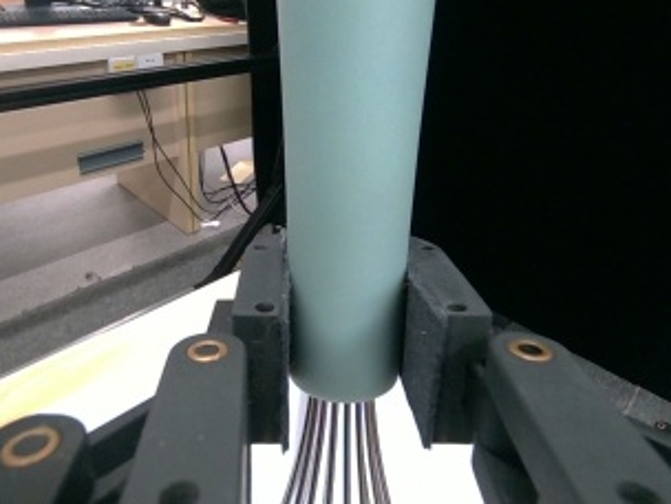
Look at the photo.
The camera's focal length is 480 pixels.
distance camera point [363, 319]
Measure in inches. 3.6 inches
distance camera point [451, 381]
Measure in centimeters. 8.2 centimeters
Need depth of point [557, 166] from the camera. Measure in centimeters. 80.3 centimeters
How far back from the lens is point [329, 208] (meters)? 0.083 meters
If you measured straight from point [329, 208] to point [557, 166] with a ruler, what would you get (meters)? 0.813 meters
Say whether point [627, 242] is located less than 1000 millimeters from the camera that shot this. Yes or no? yes
